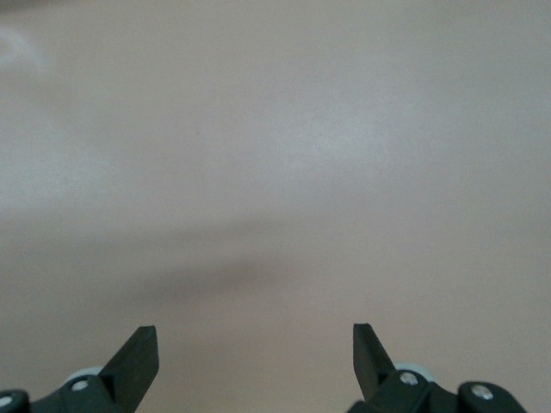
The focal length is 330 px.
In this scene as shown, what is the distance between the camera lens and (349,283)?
630 mm

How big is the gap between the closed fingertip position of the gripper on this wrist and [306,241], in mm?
465

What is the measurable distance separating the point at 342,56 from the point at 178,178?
0.37 meters

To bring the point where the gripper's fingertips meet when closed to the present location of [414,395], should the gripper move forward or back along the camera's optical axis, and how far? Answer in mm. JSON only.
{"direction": "back", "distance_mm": 67}

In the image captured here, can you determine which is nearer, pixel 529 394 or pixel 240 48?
pixel 240 48

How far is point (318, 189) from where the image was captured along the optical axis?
61.5 cm

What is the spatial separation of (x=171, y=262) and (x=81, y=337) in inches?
9.33

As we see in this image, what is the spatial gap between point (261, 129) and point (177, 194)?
196 millimetres

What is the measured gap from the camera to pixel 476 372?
64.3cm

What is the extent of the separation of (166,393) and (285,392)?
0.775 feet

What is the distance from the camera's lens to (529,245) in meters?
0.61

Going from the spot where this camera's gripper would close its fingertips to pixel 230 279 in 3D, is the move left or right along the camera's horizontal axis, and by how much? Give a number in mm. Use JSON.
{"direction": "left", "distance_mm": 79}

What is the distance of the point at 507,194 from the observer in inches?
23.82

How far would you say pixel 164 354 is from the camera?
648mm

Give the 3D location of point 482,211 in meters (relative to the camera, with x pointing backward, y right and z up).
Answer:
(-0.610, 0.378, -0.006)

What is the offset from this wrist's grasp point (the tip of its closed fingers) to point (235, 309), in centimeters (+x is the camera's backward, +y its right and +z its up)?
(-47.5, -7.0, -13.5)

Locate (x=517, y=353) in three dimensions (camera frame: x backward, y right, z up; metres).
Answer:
(-0.638, 0.465, -0.281)

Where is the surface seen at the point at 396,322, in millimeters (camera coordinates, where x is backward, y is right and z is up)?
(-636, 228, -220)

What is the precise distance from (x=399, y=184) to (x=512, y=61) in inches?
11.32

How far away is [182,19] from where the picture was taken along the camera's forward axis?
23.11 inches

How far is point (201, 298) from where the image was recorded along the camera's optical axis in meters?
0.64

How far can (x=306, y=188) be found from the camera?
24.28 inches

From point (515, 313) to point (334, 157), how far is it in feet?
1.50

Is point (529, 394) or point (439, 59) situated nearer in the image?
point (439, 59)
